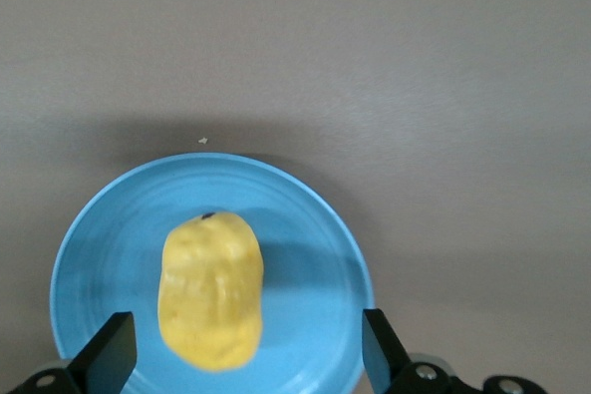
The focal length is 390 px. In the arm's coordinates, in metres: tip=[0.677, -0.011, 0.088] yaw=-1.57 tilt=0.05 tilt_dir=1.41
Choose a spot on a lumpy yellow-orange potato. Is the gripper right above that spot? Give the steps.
Lumpy yellow-orange potato: at (208, 305)
Spot straight below the gripper: (258, 276)
Offset right in the picture ~ -0.025 m
Offset up in the picture ~ -0.009 m
Picture right, in the arm's axes = (cos(yaw), sin(yaw)) = (cos(-1.57), sin(-1.57)) = (0.001, -1.000)
Picture up, in the arm's axes = (-sin(yaw), cos(yaw)) = (1.000, 0.001)
Move = offset right * picture right + offset up * picture up = -0.025 * (0.001, -1.000) + (-0.009) * (1.000, 0.001) = (-0.009, 0.025) m
Target = tip + move = (0.677, -0.011) + (-0.009, 0.025) = (0.668, 0.014) m
Distance to move = sqrt((-0.009)**2 + 0.025**2) = 0.027 m
Lined up (within 0.02 m)? 0.027 >= 0.02, so no
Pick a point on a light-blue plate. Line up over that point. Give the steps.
Light-blue plate: at (304, 370)
Spot straight below the gripper: (258, 276)
Offset right in the picture ~ 0.026 m
Offset up in the picture ~ -0.075 m
Picture right, in the arm's axes = (cos(yaw), sin(yaw)) = (cos(-1.57), sin(-1.57)) = (0.001, -1.000)
Picture up, in the arm's axes = (-sin(yaw), cos(yaw)) = (1.000, 0.001)
Move = offset right * picture right + offset up * picture up = 0.026 * (0.001, -1.000) + (-0.075) * (1.000, 0.001) = (-0.075, -0.026) m
Target = tip + move = (0.677, -0.011) + (-0.075, -0.026) = (0.602, -0.037) m
Distance to move = sqrt((-0.075)**2 + (-0.026)**2) = 0.079 m
Already lined up (within 0.02 m)? 0.079 >= 0.02, so no
